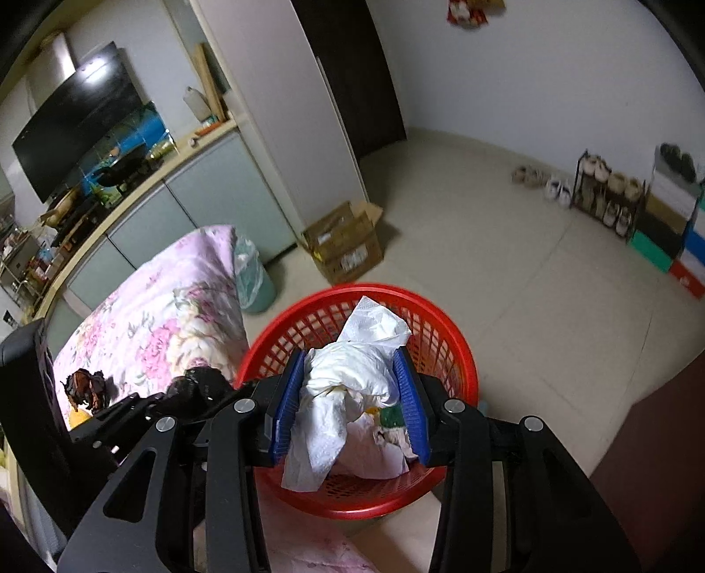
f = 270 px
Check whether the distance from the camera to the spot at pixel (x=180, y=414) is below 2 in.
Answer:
No.
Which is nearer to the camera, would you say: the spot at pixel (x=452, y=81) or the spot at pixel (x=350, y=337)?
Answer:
The spot at pixel (x=350, y=337).
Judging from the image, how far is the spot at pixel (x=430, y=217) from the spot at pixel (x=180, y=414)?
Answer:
Approximately 53.7 in.
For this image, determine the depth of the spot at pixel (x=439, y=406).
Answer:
Approximately 3.2 in.
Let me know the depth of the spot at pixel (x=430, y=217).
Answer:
Approximately 51.6 in.
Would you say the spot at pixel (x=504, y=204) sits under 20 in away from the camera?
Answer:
No.
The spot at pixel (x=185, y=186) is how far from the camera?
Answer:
Approximately 36.7 in.
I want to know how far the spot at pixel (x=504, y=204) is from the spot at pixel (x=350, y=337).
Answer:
Approximately 56.6 in.
